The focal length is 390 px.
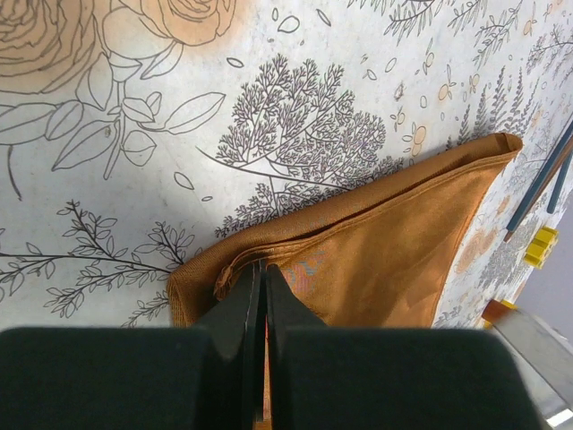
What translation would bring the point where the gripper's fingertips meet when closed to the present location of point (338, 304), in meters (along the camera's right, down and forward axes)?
(0.037, 0.027, 0.058)

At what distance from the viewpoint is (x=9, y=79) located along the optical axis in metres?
0.07

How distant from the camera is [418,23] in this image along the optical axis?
0.526 feet

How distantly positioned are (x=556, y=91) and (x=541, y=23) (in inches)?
4.07

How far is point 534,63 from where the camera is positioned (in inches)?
10.51

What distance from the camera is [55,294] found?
0.10 metres

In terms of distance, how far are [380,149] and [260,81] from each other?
0.267 ft

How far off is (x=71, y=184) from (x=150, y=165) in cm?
2.1

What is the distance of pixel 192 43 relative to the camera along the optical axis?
9.9cm

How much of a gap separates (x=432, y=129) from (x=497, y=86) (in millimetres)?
70

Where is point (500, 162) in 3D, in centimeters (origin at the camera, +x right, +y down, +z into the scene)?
(12.6, -3.1, 23.2)

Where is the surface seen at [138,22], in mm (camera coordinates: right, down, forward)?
(-34, -45, 88)

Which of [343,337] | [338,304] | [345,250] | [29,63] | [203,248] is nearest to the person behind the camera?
[343,337]

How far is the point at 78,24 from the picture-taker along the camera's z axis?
0.261 ft

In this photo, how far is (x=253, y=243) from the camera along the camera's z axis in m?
0.14

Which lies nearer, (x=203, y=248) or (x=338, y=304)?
(x=203, y=248)

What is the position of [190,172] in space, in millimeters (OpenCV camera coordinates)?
(-29, -13, 114)

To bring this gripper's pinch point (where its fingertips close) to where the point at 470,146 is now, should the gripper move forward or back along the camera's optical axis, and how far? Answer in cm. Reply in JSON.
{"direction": "forward", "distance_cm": 7.0}

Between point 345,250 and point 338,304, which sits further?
point 338,304

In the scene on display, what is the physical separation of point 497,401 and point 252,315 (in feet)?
0.21

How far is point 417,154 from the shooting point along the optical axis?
20.7 cm

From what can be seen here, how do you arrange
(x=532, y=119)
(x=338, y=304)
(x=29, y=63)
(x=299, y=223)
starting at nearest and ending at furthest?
(x=29, y=63)
(x=299, y=223)
(x=338, y=304)
(x=532, y=119)

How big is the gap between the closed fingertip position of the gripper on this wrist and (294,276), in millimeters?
23

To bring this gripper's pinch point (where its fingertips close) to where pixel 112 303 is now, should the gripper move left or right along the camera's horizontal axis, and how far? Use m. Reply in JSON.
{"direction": "left", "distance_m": 0.044}

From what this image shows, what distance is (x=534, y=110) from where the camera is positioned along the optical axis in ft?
1.01

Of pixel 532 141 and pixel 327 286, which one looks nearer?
pixel 327 286

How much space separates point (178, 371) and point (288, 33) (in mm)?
111
